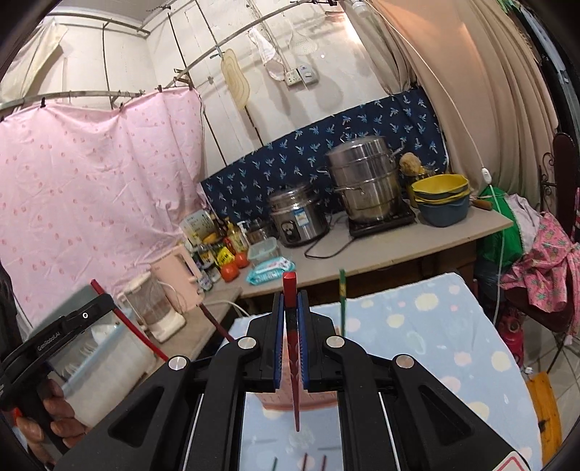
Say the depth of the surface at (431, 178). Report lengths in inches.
30.5 in.
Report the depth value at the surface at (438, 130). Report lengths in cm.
83.5 cm.
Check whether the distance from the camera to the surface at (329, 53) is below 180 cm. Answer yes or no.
Yes.
